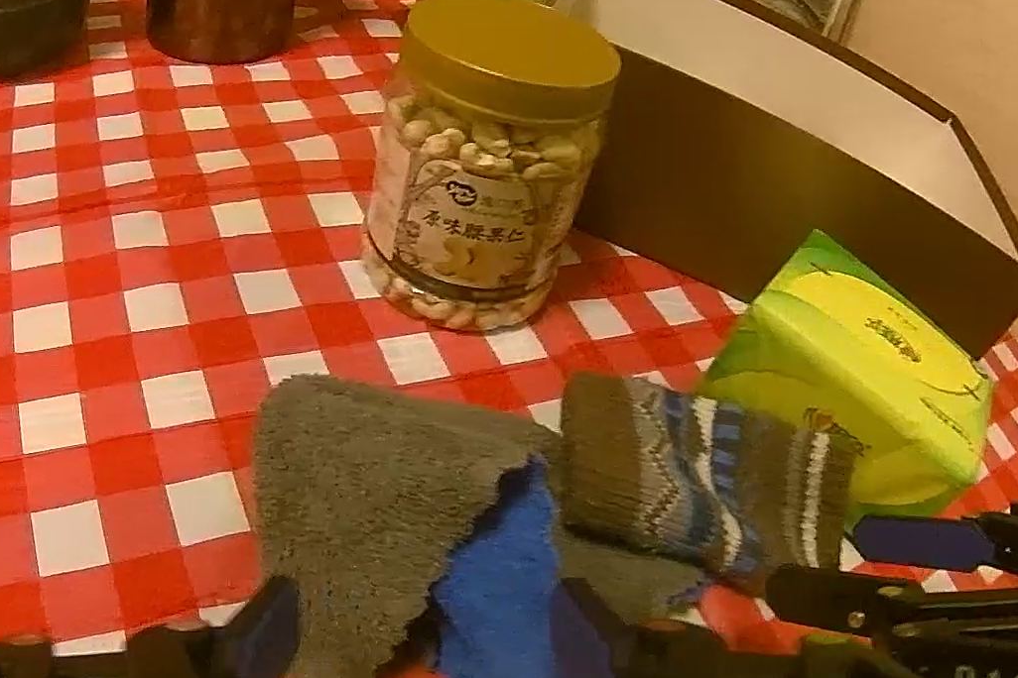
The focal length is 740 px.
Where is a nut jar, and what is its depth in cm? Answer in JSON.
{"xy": [488, 140], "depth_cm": 27.9}
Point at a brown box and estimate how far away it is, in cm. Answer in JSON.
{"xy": [747, 131], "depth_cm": 34.0}
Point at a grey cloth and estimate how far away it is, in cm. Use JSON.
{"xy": [373, 485], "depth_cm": 20.1}
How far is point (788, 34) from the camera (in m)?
0.488
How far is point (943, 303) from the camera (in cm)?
36.4
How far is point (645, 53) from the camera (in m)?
0.545
